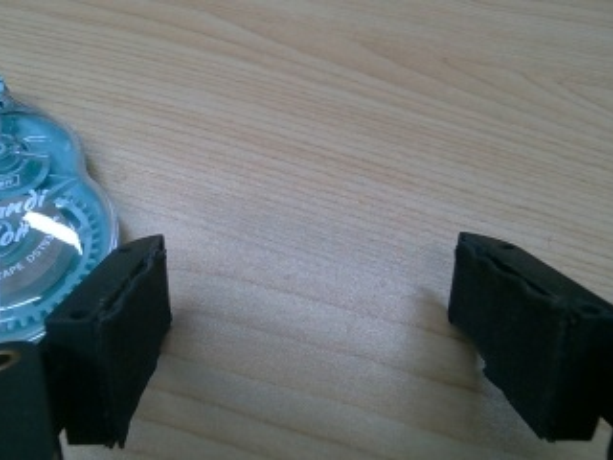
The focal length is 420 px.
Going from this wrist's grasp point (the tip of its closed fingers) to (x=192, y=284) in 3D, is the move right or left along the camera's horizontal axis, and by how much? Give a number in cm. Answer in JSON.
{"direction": "left", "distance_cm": 3.0}

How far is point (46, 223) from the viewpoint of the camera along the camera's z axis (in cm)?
9.9

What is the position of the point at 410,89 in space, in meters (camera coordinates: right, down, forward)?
(0.037, -0.050, 0.151)

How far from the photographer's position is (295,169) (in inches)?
5.11

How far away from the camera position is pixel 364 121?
0.14 metres

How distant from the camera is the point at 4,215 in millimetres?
96

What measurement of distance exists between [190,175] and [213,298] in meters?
0.04

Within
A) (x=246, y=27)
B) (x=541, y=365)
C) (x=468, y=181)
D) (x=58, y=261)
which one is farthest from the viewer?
(x=246, y=27)

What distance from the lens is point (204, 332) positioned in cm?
10.3

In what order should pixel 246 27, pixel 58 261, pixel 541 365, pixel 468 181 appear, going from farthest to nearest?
pixel 246 27 → pixel 468 181 → pixel 58 261 → pixel 541 365

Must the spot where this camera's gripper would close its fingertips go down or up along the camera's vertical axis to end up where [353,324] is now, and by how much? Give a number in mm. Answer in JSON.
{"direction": "down", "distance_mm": 18}

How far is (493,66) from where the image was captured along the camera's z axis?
0.16m

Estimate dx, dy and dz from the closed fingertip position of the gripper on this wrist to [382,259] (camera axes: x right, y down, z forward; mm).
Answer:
(21, 2, 4)

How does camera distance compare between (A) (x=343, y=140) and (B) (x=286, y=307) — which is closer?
(B) (x=286, y=307)

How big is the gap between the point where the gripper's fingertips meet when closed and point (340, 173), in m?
0.03

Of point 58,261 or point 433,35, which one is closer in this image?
point 58,261

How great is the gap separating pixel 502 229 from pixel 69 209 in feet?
0.39

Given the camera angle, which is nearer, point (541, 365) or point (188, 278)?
point (541, 365)

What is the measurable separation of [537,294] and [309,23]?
13.8 cm

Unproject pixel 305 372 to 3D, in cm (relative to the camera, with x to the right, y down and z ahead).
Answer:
(0.0, 3.4, 10.0)

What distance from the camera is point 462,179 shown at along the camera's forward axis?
5.21 inches

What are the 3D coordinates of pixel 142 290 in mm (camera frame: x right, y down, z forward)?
(-29, 11, 71)

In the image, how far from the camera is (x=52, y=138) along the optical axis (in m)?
0.12

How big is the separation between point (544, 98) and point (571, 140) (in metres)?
0.02

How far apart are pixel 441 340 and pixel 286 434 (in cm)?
4.5

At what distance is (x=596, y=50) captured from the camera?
167 millimetres

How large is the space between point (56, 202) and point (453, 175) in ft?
0.38
